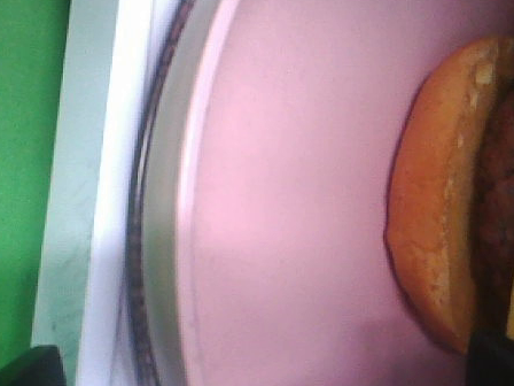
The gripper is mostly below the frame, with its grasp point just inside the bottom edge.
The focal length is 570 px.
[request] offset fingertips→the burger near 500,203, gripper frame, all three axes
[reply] 69 millimetres right, 21 millimetres up, 51 millimetres forward.
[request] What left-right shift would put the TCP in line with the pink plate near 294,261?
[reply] 11 millimetres right.
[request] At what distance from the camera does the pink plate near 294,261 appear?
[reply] Approx. 162 millimetres.
